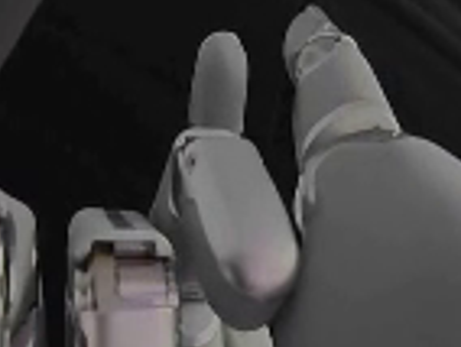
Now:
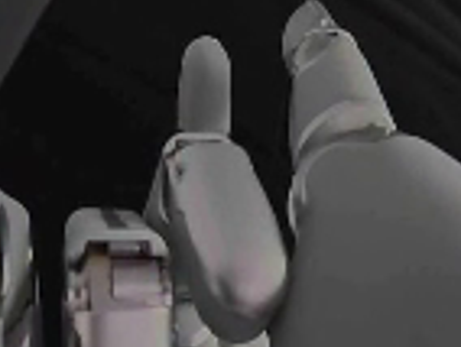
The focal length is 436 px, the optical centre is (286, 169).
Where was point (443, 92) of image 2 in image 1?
[440, 82]
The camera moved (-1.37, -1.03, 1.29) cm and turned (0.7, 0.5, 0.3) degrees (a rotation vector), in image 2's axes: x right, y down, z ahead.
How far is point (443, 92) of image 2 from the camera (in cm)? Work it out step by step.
Same point in image 1: (440, 82)
Lens distortion: too large to triangulate
Depth ≈ 101.6 cm
